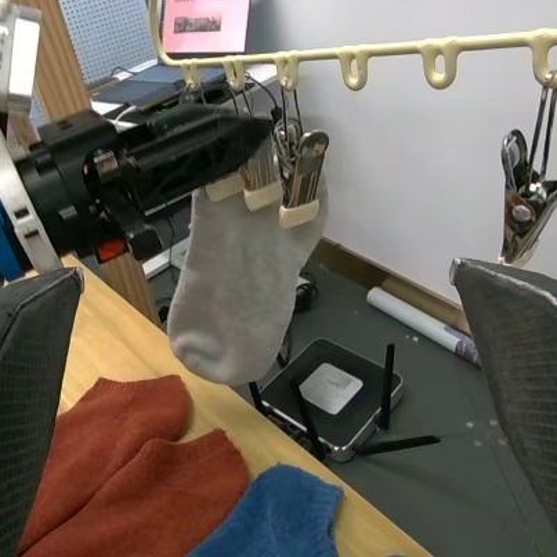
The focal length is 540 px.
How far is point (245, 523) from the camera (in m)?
0.338
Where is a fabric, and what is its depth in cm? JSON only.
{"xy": [172, 495], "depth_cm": 36.3}
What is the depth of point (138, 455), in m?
0.387
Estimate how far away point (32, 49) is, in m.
0.201
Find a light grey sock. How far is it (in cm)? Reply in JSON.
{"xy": [237, 290], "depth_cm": 34.1}
